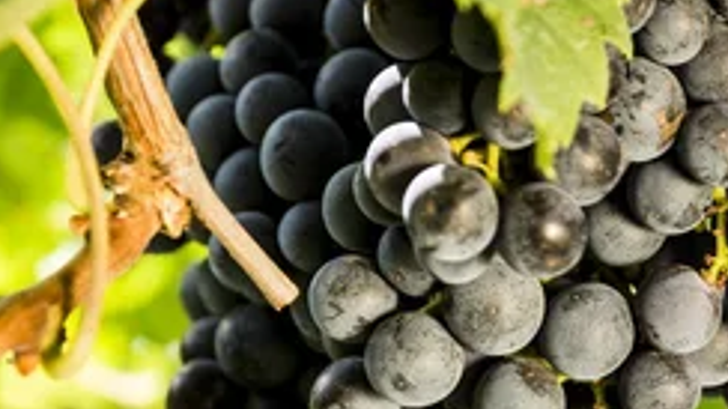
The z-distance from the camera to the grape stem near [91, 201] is 418 mm.
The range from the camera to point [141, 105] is 444 mm.
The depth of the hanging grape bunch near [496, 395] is 442 mm.
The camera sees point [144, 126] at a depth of 446 mm.
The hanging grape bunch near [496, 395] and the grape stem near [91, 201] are 71 mm apart.
